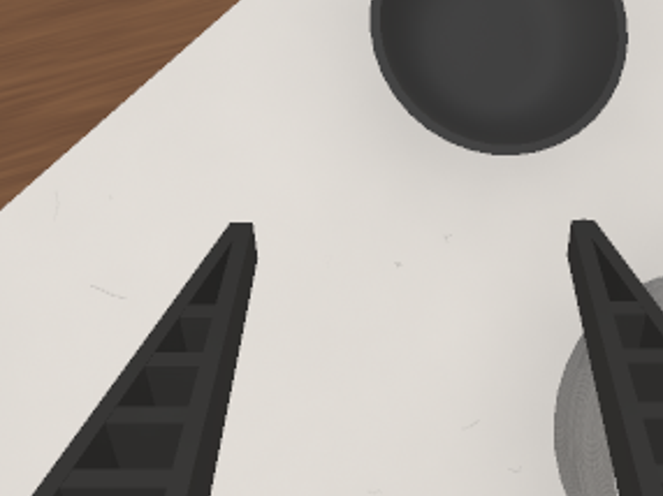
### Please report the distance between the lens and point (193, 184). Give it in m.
0.265 m.

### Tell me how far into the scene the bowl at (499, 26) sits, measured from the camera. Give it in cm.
27.0 cm.

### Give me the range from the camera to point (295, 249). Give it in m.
0.266 m.

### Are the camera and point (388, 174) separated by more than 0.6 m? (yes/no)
No.

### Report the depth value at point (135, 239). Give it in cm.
26.3 cm.

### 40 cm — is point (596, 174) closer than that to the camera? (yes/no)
Yes.

